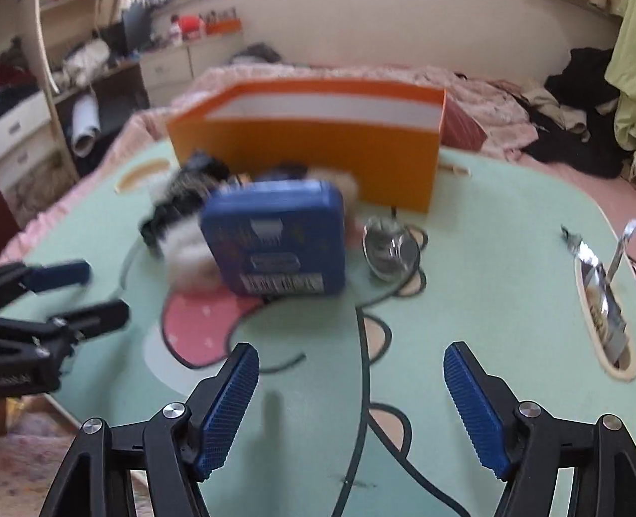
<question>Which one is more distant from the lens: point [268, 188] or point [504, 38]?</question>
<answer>point [504, 38]</answer>
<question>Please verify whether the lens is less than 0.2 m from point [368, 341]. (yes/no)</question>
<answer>yes</answer>
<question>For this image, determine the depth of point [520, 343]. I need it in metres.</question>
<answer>approximately 0.133 m</answer>
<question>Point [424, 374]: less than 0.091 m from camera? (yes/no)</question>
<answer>no</answer>
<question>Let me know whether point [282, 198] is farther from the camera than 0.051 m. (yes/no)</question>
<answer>yes</answer>
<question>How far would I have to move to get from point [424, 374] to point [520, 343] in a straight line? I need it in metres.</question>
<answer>approximately 0.058 m</answer>
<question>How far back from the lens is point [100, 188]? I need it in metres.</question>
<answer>approximately 0.321 m</answer>
